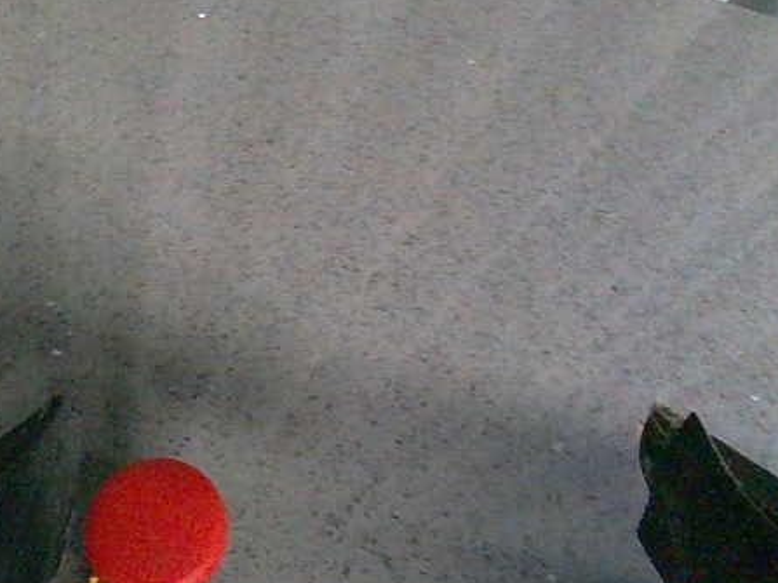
what correction lines the end effector up with the round red cap? horizontal and vertical
[inches] No need to be exact. 2 left, 3 down
Tell me how much farther the gripper must advance to line up with the round red cap. [inches] No need to be exact. Just the number. 2
